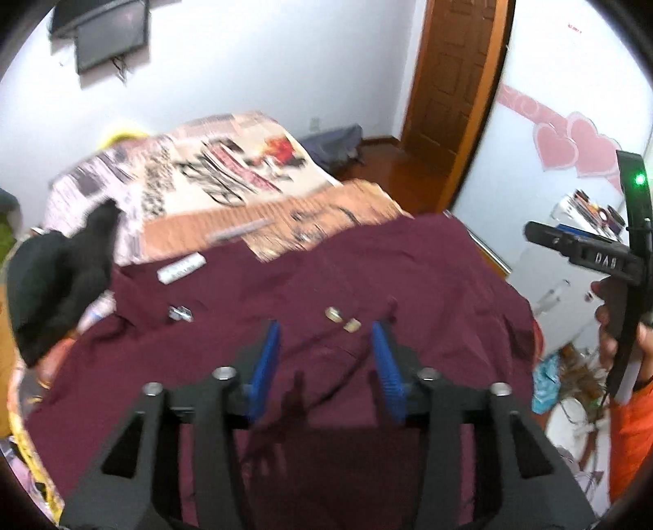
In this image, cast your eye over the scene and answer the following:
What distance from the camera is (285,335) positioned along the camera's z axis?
0.23 m

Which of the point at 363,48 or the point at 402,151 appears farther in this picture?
the point at 402,151

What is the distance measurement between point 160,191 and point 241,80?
116.4 centimetres

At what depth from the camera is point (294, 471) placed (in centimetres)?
11.9

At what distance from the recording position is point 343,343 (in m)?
0.21

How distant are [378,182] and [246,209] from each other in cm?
134.3

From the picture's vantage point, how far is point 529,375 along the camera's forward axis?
185mm

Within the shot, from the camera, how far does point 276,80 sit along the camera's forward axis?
48.40 inches

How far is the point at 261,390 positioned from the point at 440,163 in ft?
6.93

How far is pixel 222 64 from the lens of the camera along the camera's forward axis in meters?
0.97

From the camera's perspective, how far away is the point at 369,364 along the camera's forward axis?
0.611ft

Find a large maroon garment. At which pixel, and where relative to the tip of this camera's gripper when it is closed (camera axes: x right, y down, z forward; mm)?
[326,285], offset (-1, -11, 132)

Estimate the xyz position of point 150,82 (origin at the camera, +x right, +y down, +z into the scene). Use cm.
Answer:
(-92.5, -93.9, 79.7)

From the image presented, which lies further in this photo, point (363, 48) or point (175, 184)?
point (363, 48)

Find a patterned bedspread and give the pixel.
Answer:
(229, 175)

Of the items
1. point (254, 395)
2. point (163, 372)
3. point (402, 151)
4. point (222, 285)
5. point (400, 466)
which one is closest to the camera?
point (254, 395)

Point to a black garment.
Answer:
(61, 277)

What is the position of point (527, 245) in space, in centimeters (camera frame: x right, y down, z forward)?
(93.5, -8.1, 89.5)

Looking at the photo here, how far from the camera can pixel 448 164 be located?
170.7 centimetres

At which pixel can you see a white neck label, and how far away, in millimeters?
[180, 267], 289 millimeters

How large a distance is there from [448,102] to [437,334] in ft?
6.45
